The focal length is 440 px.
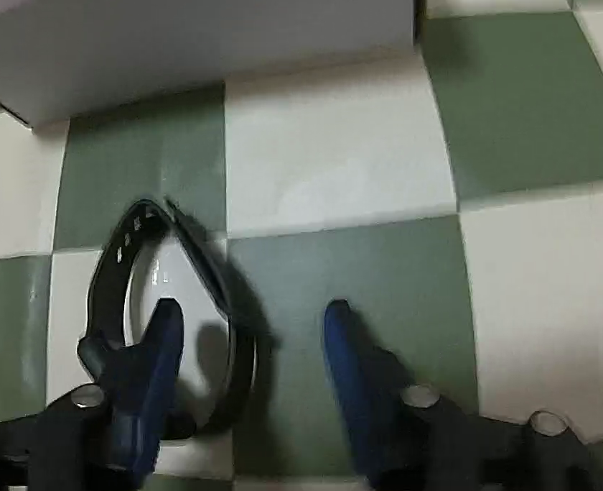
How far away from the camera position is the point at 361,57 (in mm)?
150

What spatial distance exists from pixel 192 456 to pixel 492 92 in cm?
15.9

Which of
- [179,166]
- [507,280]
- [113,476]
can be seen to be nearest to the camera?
[113,476]

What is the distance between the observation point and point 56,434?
2.42 inches

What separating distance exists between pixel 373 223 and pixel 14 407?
6.11 inches

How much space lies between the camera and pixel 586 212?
0.410 ft

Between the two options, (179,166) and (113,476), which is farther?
(179,166)

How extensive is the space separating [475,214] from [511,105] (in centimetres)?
4.3

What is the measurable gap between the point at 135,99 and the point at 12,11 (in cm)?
6.7

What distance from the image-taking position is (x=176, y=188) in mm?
153

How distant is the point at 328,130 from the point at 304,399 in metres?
0.088

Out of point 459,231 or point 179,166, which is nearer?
point 459,231

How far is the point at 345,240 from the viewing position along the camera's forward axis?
0.138 metres

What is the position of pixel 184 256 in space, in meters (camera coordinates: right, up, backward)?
(-0.039, -0.004, -0.146)

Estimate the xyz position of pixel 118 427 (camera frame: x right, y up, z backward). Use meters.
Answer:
(-0.032, -0.033, -0.070)

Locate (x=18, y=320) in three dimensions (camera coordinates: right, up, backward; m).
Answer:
(-0.114, -0.034, -0.152)

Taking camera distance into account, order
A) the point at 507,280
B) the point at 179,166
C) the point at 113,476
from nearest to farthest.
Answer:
the point at 113,476 < the point at 507,280 < the point at 179,166

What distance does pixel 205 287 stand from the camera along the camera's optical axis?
0.141 m

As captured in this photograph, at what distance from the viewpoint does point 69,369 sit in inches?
5.64

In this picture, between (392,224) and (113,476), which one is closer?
(113,476)

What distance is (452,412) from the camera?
2.88 inches

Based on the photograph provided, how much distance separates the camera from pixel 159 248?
14.9 centimetres

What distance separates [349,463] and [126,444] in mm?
77
